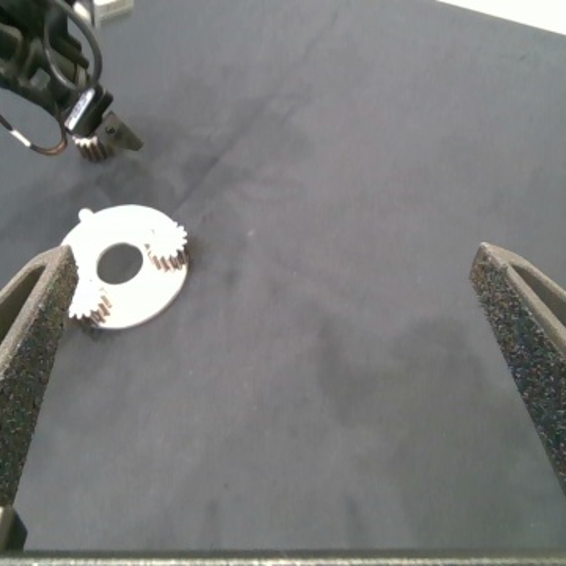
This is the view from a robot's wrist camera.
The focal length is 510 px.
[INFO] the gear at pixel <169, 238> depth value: 0.494 m
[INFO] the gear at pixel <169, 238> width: 0.039 m
